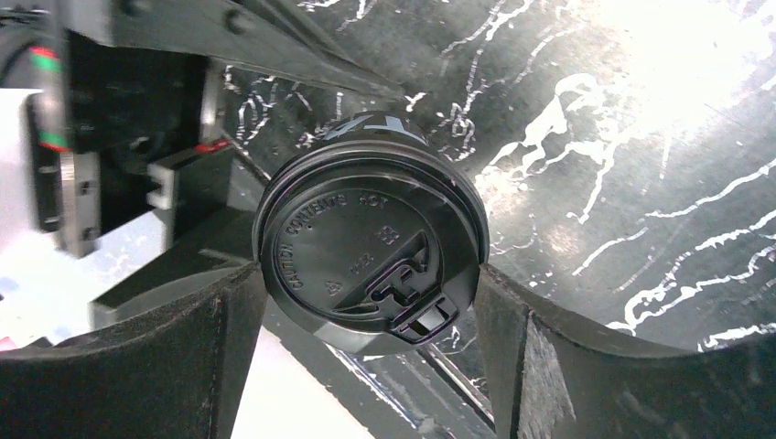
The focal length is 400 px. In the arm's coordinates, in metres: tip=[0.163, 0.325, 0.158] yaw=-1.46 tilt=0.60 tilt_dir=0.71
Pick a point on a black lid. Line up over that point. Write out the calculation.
Black lid: at (370, 232)
Where the gripper would land: (367, 270)
Gap right in the picture ~ 0.004 m
Gap up in the picture ~ 0.019 m
Picture right, in the arm's axes = (cos(yaw), sin(yaw)) = (cos(-1.46), sin(-1.46)) = (0.111, -0.994)
Picture up, in the arm's axes = (-sin(yaw), cos(yaw)) = (0.994, 0.111)
Move = gap right * picture right + gap up * picture up = 0.004 * (0.111, -0.994) + 0.019 * (0.994, 0.111) = (0.019, -0.002) m
New position = tip + move = (0.163, 0.325) + (0.019, -0.002) = (0.182, 0.323) m
Length of the move = sqrt(0.019**2 + (-0.002)**2) = 0.019 m
Lined up to begin with (within 0.02 m)? 0.019 < 0.02, so yes
